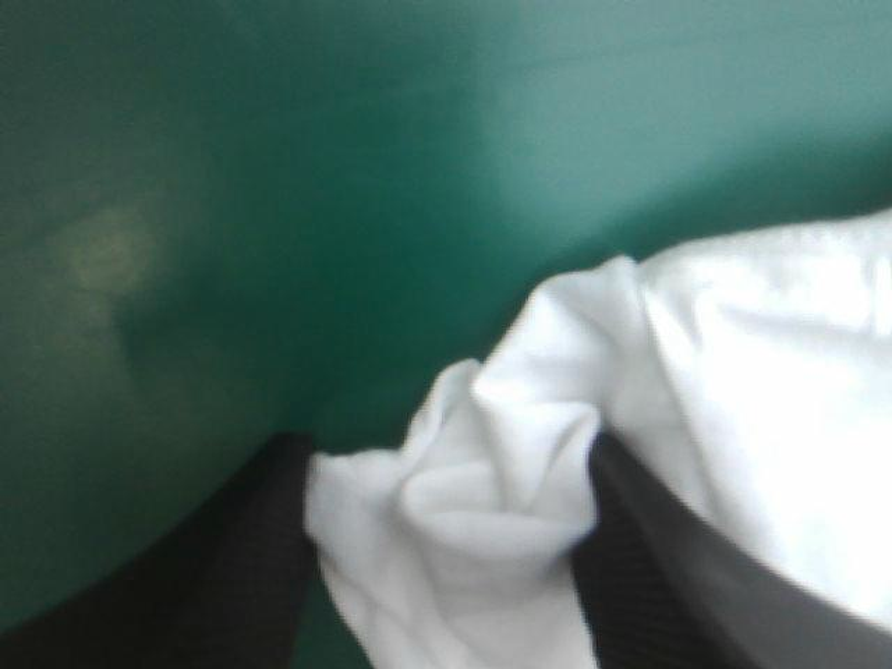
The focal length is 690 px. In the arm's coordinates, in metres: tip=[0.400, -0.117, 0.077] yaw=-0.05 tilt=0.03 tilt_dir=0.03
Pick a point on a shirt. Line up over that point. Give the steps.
Shirt: at (481, 487)
Going straight down, the gripper lands at: (449, 481)
Offset right in the picture ~ 0.005 m
Offset up in the picture ~ 0.001 m
Picture right, in the arm's axes = (cos(yaw), sin(yaw)) = (cos(-0.05), sin(-0.05)) = (0.999, -0.050)
Picture up, in the arm's axes = (-sin(yaw), cos(yaw)) = (0.050, 0.999)
Move = offset right * picture right + offset up * picture up = 0.005 * (0.999, -0.050) + 0.001 * (0.050, 0.999) = (0.005, 0.001) m
Goal = tip + move = (0.400, -0.117) + (0.005, 0.001) = (0.405, -0.116) m
Distance to move = sqrt(0.005**2 + 0.001**2) = 0.005 m
Lined up to begin with (within 0.02 m)? 0.005 < 0.02, so yes
